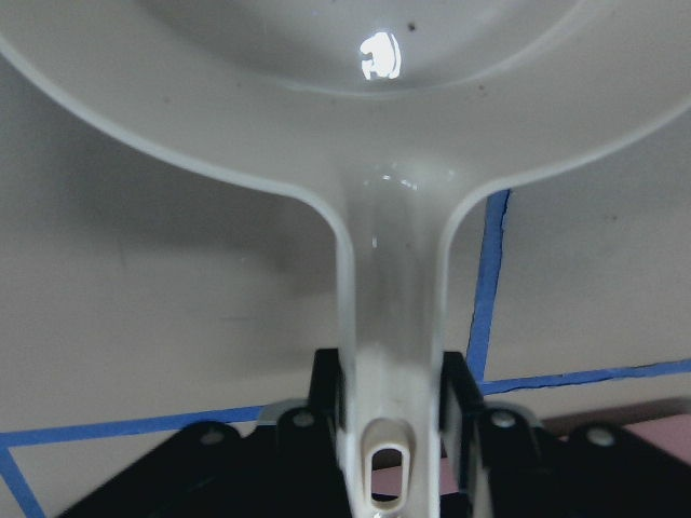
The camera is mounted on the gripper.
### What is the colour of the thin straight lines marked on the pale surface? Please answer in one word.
Blue

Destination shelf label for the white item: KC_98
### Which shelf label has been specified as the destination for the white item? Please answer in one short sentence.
The specified destination shelf label is KC_98.

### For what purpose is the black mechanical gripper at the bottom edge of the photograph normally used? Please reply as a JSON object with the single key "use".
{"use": "grasping and holding objects"}

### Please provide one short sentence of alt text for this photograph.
A glossy white object with a wide, rounded end and a slotted handle is seen close up above a pale surface marked with blue lines.

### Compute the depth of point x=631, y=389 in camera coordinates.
Somewhere near 26.7 cm.

